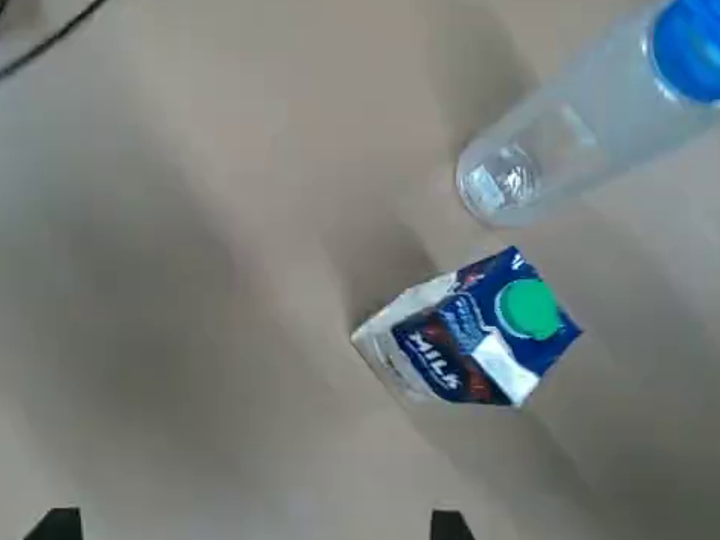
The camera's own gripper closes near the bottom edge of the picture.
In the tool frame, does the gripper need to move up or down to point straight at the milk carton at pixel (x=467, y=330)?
up
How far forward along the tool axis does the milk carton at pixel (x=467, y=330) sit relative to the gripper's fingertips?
183 mm
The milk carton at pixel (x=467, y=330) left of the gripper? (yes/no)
no
